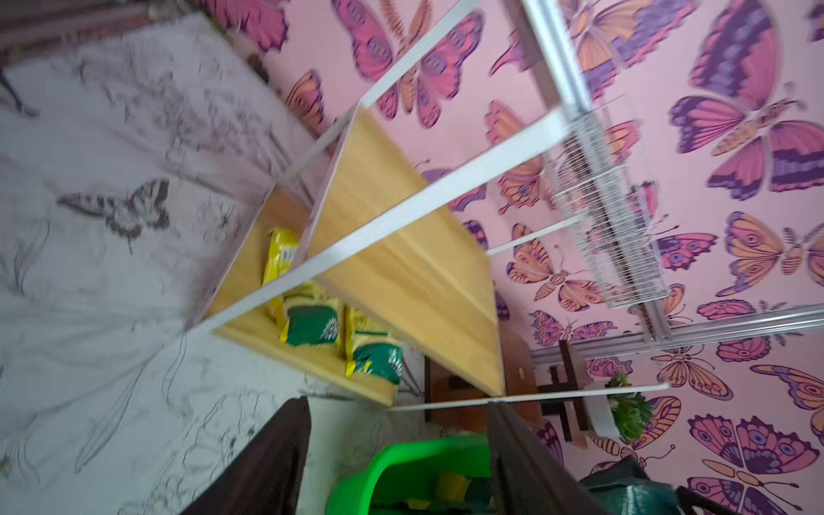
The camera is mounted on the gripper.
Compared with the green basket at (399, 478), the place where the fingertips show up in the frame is higher.
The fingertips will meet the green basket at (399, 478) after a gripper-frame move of 0.001 m to the right, 0.388 m down and 0.180 m forward.
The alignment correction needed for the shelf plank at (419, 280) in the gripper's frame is 0.019 m to the right and 0.058 m down.
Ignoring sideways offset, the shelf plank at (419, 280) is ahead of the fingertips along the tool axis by 0.172 m.
